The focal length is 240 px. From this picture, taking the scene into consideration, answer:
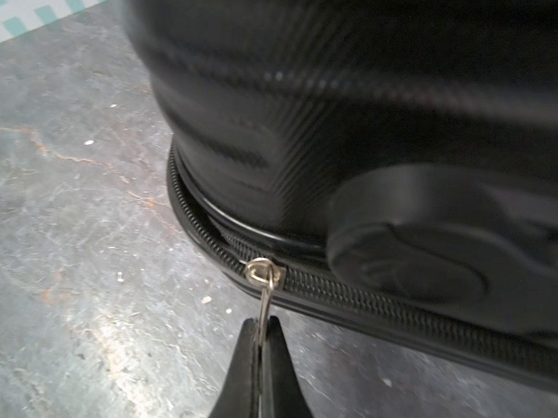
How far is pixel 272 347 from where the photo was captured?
8.0 centimetres

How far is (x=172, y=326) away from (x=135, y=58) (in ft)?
1.22

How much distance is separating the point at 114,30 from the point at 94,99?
0.18 m

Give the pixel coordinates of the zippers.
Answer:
(385, 302)

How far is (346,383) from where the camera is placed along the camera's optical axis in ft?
0.53

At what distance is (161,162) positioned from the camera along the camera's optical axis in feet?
0.81

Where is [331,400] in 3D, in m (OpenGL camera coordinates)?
(0.032, -0.112, -0.157)

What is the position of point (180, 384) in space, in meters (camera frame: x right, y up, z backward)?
(-0.067, -0.109, -0.159)

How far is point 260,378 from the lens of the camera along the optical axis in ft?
0.24

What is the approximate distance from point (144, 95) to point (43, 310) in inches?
9.79

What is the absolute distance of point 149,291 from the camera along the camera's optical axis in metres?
0.19

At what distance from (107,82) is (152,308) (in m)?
0.31

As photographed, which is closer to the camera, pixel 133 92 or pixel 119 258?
pixel 119 258

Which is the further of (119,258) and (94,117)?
(94,117)

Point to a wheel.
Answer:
(403, 255)

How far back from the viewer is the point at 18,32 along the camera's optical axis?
1.261 ft

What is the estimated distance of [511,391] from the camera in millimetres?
163

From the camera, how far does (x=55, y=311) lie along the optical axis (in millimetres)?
177

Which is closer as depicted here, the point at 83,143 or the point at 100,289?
the point at 100,289
